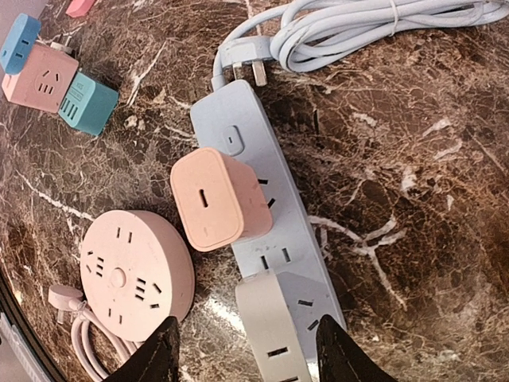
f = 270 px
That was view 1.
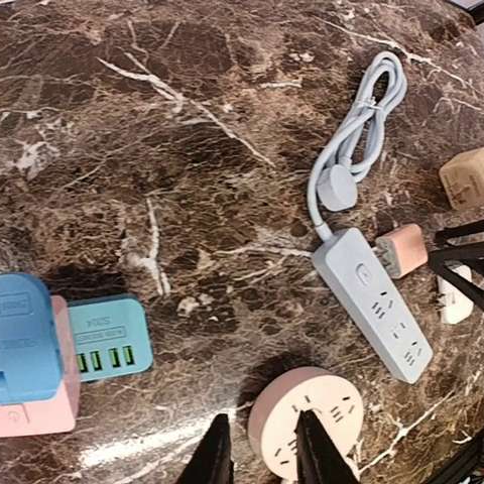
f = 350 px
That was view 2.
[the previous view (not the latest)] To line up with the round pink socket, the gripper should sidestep left.
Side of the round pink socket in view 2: right.
